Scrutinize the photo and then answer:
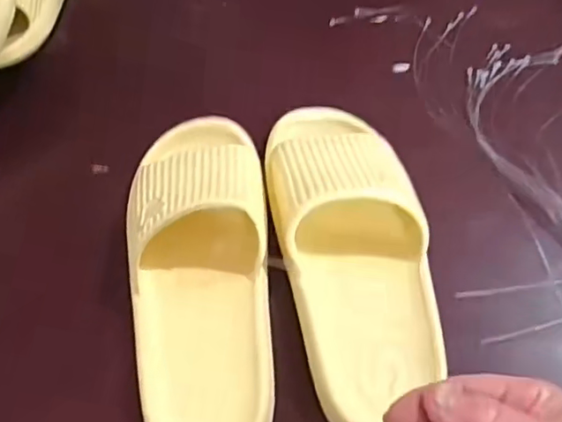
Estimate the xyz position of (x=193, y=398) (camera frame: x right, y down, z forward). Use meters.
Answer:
(-0.056, 0.119, 0.363)

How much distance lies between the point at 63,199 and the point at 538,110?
452 mm

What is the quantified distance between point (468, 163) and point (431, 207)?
2.03 inches

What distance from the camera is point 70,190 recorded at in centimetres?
55.9

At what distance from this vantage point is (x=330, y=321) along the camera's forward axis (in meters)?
0.385

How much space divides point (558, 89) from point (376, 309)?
0.936ft

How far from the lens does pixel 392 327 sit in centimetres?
38.3

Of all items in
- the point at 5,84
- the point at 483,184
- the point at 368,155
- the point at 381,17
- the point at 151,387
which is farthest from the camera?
the point at 381,17

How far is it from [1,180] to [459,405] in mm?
433

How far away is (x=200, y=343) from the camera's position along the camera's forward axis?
380mm

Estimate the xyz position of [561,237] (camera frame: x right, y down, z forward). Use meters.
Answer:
(0.211, 0.019, 0.440)

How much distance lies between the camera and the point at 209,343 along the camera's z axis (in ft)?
1.245

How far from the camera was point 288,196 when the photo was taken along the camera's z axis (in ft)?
1.310

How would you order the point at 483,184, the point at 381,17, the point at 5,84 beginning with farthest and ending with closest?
the point at 381,17, the point at 5,84, the point at 483,184

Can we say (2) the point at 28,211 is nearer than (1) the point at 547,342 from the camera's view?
No

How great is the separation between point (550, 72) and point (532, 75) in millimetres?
18

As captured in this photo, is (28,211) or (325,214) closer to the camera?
(325,214)

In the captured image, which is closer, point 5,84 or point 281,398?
point 281,398

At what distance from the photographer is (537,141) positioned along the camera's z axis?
1.613 ft

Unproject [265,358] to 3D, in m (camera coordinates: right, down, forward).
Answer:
(-0.011, 0.096, 0.376)

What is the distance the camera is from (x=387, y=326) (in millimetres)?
384

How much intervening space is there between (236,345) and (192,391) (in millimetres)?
40

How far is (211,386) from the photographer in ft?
1.202
